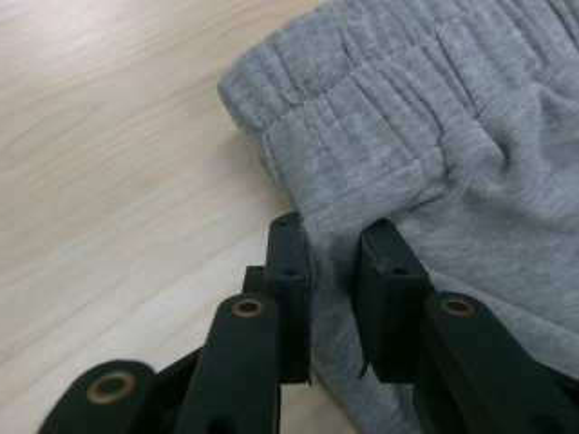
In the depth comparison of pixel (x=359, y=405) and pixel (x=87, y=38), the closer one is pixel (x=359, y=405).
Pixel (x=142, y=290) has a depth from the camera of 4.6 inches.
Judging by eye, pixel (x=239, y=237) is 4.8 inches from the camera.
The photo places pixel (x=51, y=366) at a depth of 4.4 inches.
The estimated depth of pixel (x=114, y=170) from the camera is 5.0 inches.
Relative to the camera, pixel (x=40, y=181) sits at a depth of 4.9 inches.
